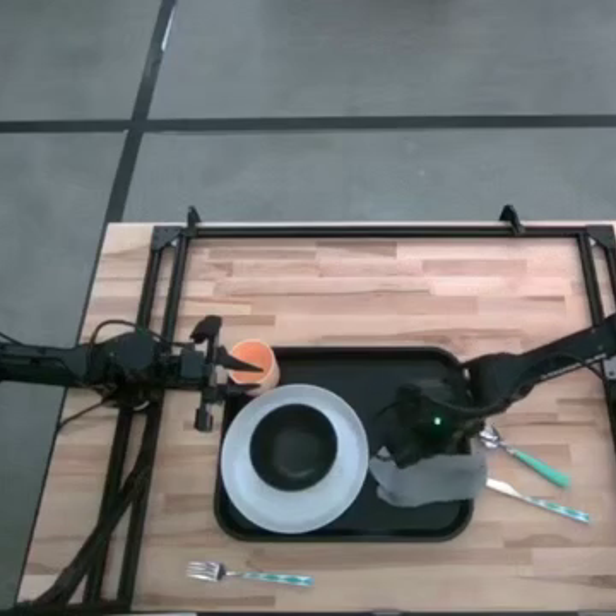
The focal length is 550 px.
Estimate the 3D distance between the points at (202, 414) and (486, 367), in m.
0.442
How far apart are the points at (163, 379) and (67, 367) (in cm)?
14.7
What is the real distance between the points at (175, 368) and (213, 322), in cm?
9.3
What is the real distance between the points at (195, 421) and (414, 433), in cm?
34.4
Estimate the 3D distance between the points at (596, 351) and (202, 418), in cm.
58.1
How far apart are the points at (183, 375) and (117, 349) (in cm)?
10.1
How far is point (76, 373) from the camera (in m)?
0.845
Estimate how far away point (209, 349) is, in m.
0.905
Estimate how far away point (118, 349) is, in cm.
79.4
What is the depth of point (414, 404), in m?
0.757
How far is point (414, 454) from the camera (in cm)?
82.8
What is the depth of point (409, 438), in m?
0.841
